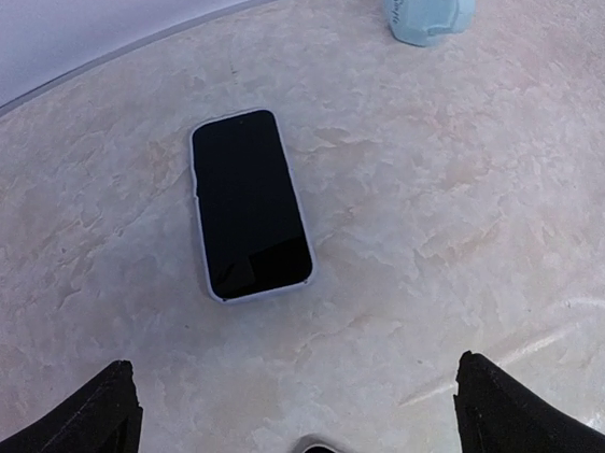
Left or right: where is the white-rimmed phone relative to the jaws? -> left
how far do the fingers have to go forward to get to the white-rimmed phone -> about 17.6 cm
